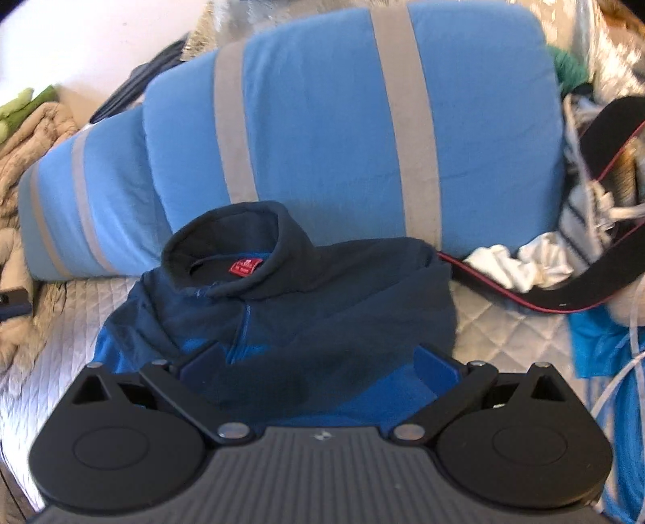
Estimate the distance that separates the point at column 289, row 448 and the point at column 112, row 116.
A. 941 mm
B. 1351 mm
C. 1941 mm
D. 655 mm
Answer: D.
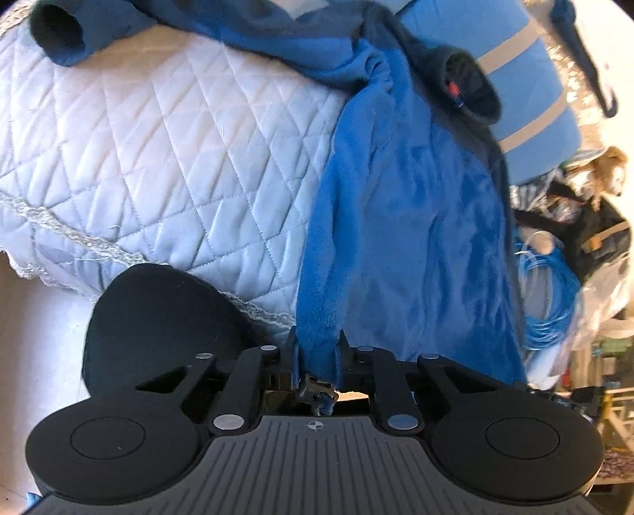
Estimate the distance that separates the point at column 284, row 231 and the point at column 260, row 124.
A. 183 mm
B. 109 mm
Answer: B.
